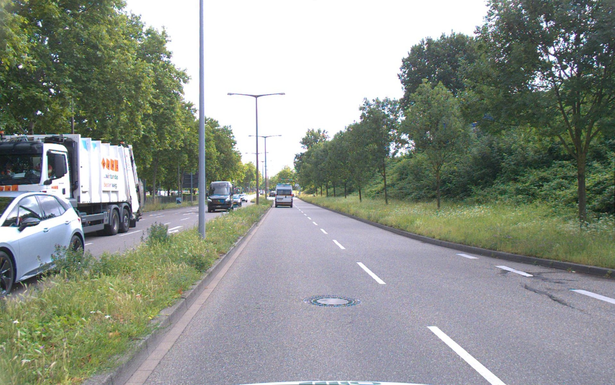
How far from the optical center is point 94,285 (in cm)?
704

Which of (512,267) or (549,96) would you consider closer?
(512,267)

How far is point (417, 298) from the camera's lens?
7.98m

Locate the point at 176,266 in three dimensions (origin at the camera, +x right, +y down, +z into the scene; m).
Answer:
(-2.33, 1.26, 8.86)

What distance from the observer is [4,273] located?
807 centimetres

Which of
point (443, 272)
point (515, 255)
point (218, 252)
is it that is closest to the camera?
point (443, 272)

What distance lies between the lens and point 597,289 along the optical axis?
885cm

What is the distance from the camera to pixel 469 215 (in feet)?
77.0

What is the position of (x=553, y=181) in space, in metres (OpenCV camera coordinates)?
(11.20, -0.36, 24.04)

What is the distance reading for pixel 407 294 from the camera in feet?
27.0

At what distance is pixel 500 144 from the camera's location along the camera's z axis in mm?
33647

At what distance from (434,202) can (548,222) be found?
44.3ft

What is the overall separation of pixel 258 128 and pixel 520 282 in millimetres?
40490

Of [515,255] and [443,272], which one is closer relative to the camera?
[443,272]

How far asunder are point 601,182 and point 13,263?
19.8 m

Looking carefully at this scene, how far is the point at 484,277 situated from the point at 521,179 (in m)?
19.1

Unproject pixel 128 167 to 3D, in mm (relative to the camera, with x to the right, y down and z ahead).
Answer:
(-7784, -870, 21896)

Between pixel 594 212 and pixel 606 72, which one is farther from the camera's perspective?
pixel 594 212

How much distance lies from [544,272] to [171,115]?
36.8 meters

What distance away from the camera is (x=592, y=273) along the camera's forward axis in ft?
35.3

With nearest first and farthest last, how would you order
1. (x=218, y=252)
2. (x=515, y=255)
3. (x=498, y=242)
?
(x=218, y=252) → (x=515, y=255) → (x=498, y=242)

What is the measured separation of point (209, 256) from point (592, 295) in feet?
22.2

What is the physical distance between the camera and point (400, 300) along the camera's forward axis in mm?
7659
